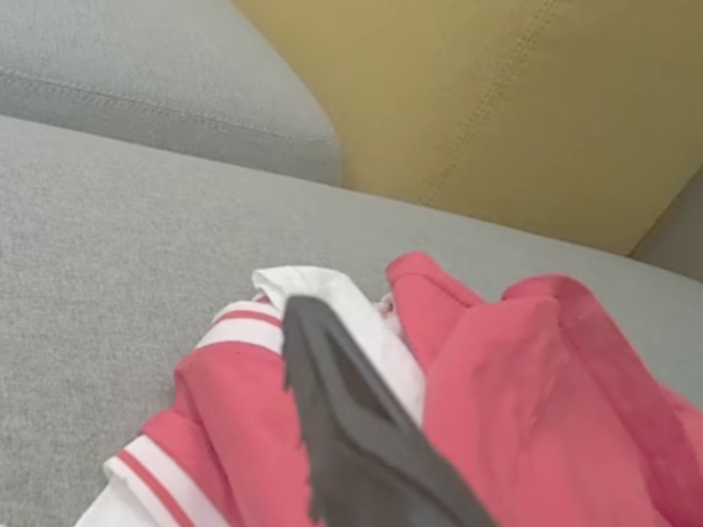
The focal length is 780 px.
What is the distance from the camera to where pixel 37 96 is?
0.562m

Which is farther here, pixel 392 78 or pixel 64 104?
pixel 392 78

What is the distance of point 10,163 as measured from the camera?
0.357 metres

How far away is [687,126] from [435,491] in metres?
0.813

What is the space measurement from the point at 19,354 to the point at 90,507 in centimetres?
6.2

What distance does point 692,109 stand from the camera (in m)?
0.810

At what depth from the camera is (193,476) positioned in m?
0.228

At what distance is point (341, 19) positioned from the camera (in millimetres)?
874

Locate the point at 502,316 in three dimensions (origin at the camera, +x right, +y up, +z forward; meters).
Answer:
(0.048, -0.017, 0.281)

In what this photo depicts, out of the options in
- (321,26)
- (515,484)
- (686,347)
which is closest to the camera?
(515,484)

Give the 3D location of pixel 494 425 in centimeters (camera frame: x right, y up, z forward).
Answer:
(4.0, -4.8, 25.1)

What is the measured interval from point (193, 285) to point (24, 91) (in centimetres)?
31.8

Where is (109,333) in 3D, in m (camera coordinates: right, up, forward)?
(-0.088, -0.026, 0.279)

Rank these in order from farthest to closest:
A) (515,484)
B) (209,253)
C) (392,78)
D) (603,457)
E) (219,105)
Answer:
(392,78) > (219,105) > (209,253) > (603,457) > (515,484)

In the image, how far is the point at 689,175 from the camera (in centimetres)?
89.2

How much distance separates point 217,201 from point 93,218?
9.0cm

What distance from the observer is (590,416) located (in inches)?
12.04

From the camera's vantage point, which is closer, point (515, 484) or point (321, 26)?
point (515, 484)

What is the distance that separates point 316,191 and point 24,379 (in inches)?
11.60

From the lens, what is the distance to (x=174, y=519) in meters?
0.218

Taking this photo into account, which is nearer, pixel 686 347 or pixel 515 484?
pixel 515 484

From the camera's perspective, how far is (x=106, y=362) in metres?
0.267

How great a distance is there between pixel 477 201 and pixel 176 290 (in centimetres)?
49.5
